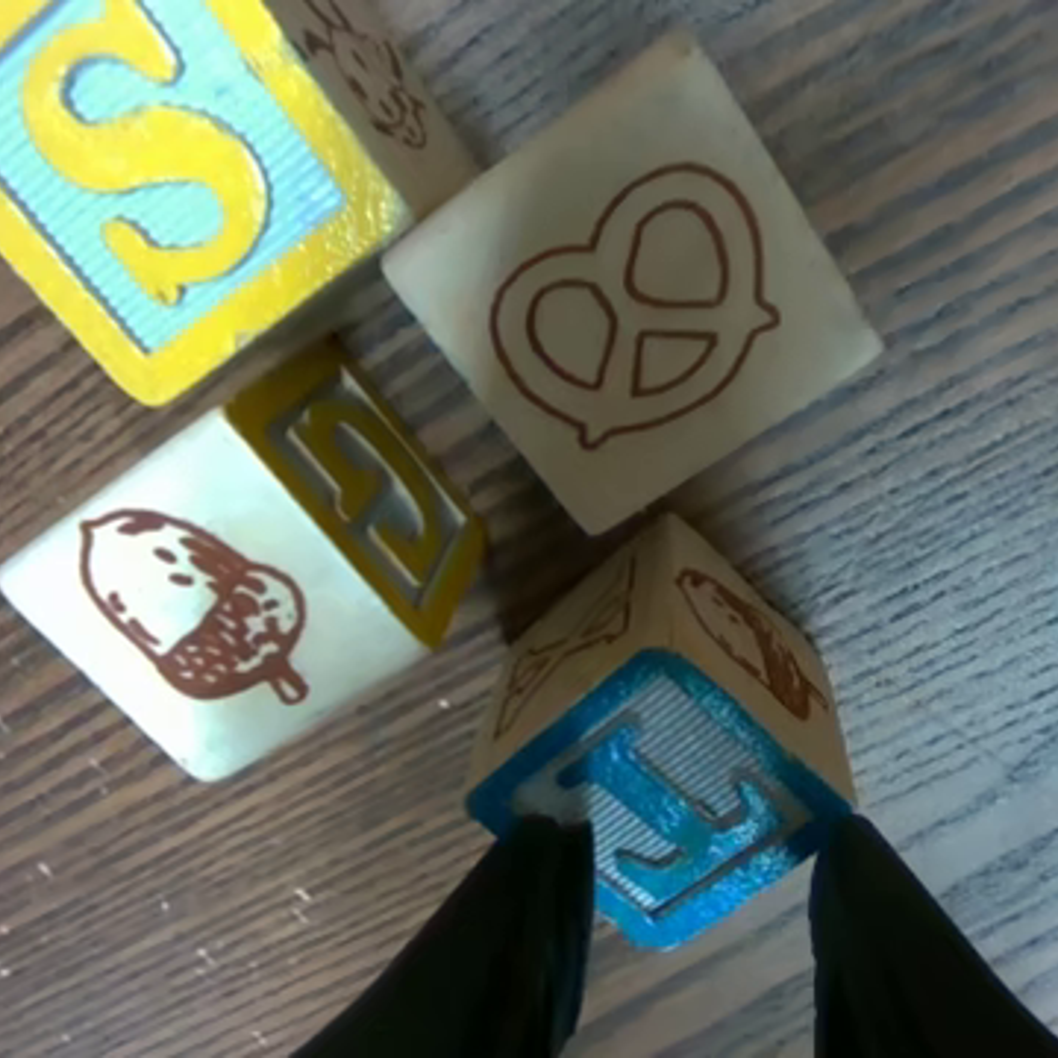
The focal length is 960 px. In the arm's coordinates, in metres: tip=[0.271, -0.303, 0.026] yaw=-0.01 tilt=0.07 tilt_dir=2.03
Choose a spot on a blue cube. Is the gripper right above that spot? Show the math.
Blue cube: at (665, 780)
Spot straight below the gripper: (658, 858)
Offset right in the picture ≈ 0.001 m
Offset up in the picture ≈ 0.010 m
Picture right, in the arm's axes = (cos(yaw), sin(yaw)) = (cos(-0.01), sin(-0.01)) = (1.000, -0.010)
Picture up, in the arm's axes = (-sin(yaw), cos(yaw)) = (0.010, 1.000)
Move = offset right × picture right + offset up × picture up = 0.001 × (1.000, -0.010) + 0.010 × (0.010, 1.000) = (0.001, 0.010) m
New position = tip + move = (0.271, -0.303) + (0.001, 0.010) = (0.272, -0.293) m
Length of the move = √(0.001² + 0.010²) = 0.010 m
Lined up (within 0.02 m)? 0.010 < 0.02, so yes
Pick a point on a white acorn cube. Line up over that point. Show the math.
White acorn cube: at (192, 601)
Spot straight below the gripper: (658, 858)
Offset right in the picture ≈ -0.043 m
Offset up in the picture ≈ 0.028 m
Picture right, in the arm's axes = (cos(yaw), sin(yaw)) = (cos(-0.01), sin(-0.01)) = (1.000, -0.010)
Picture up, in the arm's axes = (-sin(yaw), cos(yaw)) = (0.010, 1.000)
Move = offset right × picture right + offset up × picture up = -0.043 × (1.000, -0.010) + 0.028 × (0.010, 1.000) = (-0.043, 0.028) m
New position = tip + move = (0.271, -0.303) + (-0.043, 0.028) = (0.228, -0.275) m
Length of the move = √((-0.043)² + 0.028²) = 0.051 m
Lined up before the move (within 0.02 m)? 0.051 ≥ 0.02, so no
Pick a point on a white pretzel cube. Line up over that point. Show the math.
White pretzel cube: at (639, 324)
Spot straight below the gripper: (658, 858)
Offset right in the picture ≈ -0.002 m
Offset up in the picture ≈ 0.054 m
Picture right, in the arm's axes = (cos(yaw), sin(yaw)) = (cos(-0.01), sin(-0.01)) = (1.000, -0.010)
Picture up, in the arm's axes = (-sin(yaw), cos(yaw)) = (0.010, 1.000)
Move = offset right × picture right + offset up × picture up = -0.002 × (1.000, -0.010) + 0.054 × (0.010, 1.000) = (-0.001, 0.054) m
New position = tip + move = (0.271, -0.303) + (-0.001, 0.054) = (0.270, -0.249) m
Length of the move = √((-0.001)² + 0.054²) = 0.054 m
Lined up before the move (within 0.02 m)? 0.054 ≥ 0.02, so no
